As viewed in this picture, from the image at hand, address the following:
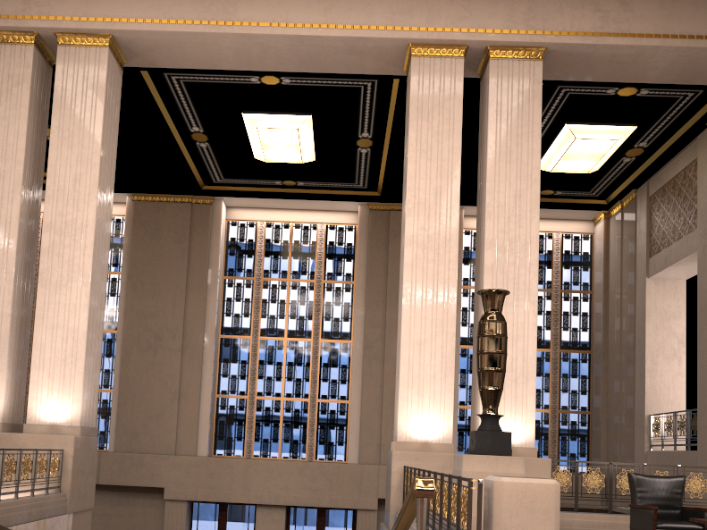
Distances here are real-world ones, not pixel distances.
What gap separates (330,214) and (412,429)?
897 cm

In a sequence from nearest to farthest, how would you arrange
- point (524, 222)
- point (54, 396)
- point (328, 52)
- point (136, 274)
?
1. point (54, 396)
2. point (524, 222)
3. point (328, 52)
4. point (136, 274)

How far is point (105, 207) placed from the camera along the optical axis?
1081cm

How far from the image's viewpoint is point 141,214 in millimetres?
17402

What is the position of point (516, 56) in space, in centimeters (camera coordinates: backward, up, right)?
(-1101, 271, 214)

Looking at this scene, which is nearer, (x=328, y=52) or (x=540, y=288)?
(x=328, y=52)

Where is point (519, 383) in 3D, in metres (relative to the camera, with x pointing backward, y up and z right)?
(-9.99, -1.51, 2.11)

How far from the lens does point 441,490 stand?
5.95m

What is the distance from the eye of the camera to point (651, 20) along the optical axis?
1097cm

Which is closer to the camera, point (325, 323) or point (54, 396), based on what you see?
point (54, 396)

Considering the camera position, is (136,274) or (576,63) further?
(136,274)

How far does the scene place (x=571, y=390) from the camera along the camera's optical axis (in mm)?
17313

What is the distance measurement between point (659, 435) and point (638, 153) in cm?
509

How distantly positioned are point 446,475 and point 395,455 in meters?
3.86

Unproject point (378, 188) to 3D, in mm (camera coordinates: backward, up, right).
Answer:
(-17027, 1589, 518)

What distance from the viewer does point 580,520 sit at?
9.47m

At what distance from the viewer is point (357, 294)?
17144 mm

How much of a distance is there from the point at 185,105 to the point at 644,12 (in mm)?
7035

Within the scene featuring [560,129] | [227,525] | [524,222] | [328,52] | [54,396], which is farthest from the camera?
[227,525]

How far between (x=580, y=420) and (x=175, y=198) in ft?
33.1

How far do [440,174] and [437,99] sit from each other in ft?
3.35

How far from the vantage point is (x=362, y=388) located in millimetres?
16622

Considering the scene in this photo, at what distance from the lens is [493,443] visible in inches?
330
